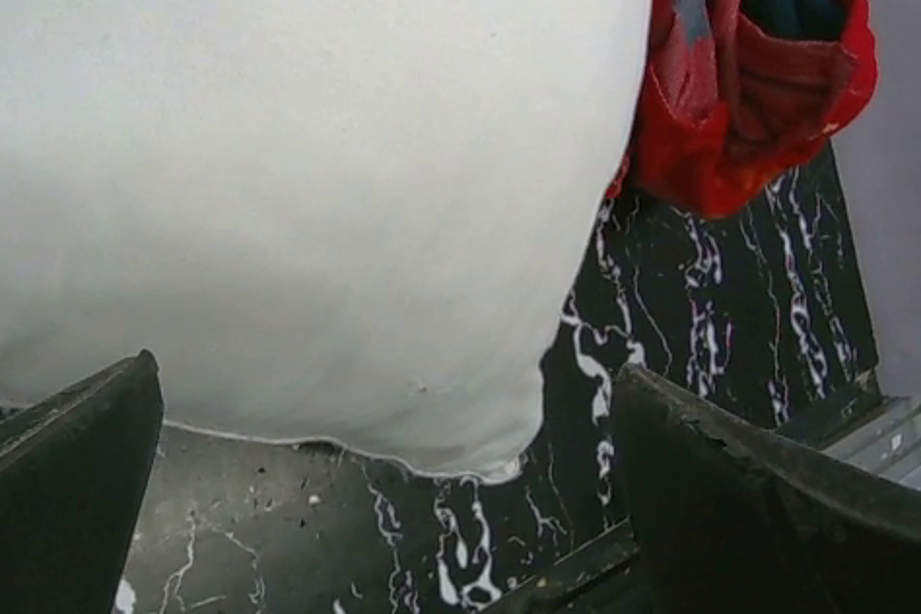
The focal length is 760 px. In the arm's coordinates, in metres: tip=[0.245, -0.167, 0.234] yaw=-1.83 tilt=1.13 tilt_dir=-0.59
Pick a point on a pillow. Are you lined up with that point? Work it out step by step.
Pillow: pixel (255, 96)
Going straight down, the gripper lands at: (207, 383)
Offset right in the image ≈ -0.014 m (measured in the arm's xy plane; from this camera angle, the point appears right of the landing spot)
Offset up in the image ≈ 0.067 m
Image right, in the arm's axes = (cos(yaw), sin(yaw)) = (cos(-1.83), sin(-1.83)) = (-0.256, -0.967)
Image up, in the arm's axes = (-sin(yaw), cos(yaw)) = (0.967, -0.256)
Move = offset right × image right + offset up × image up = -0.014 × (-0.256, -0.967) + 0.067 × (0.967, -0.256) = (0.068, -0.004) m
Target = tip + move = (0.245, -0.167) + (0.068, -0.004) = (0.313, -0.171) m
Distance to move = √(0.068² + (-0.004)²) = 0.068 m
Lined up (within 0.02 m)? 0.068 ≥ 0.02, so no
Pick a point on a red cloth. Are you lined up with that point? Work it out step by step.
Red cloth: pixel (739, 105)
Going straight down, the gripper lands at: (207, 383)
Offset right in the image ≈ 0.336 m
Offset up in the image ≈ 0.173 m
Image right, in the arm's axes = (cos(yaw), sin(yaw)) = (cos(-1.83), sin(-1.83)) = (-0.256, -0.967)
Image up, in the arm's axes = (-sin(yaw), cos(yaw)) = (0.967, -0.256)
Move = offset right × image right + offset up × image up = 0.336 × (-0.256, -0.967) + 0.173 × (0.967, -0.256) = (0.081, -0.369) m
Target = tip + move = (0.245, -0.167) + (0.081, -0.369) = (0.326, -0.536) m
Distance to move = √(0.081² + (-0.369)²) = 0.378 m
Lined up (within 0.02 m)? 0.378 ≥ 0.02, so no
